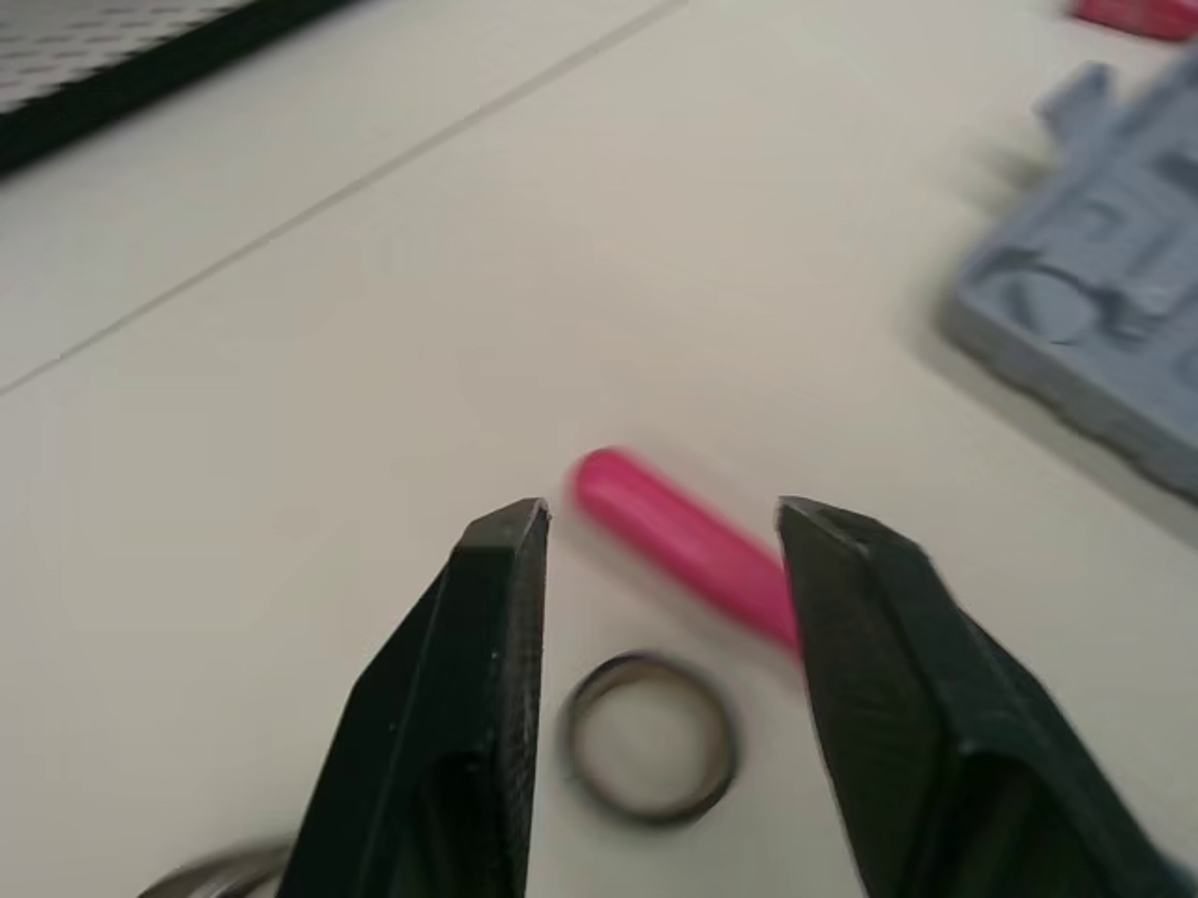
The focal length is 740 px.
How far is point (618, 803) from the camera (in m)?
0.170
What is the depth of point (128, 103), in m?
0.293
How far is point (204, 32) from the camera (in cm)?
30.5
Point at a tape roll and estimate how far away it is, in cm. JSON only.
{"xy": [650, 738], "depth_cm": 18.1}
